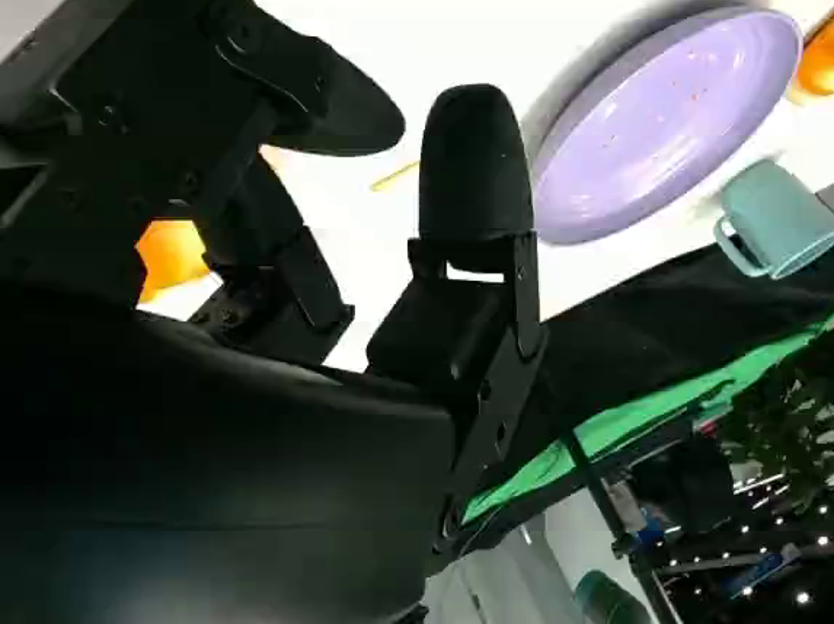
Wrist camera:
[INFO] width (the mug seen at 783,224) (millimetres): 113
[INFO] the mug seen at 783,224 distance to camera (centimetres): 51.4
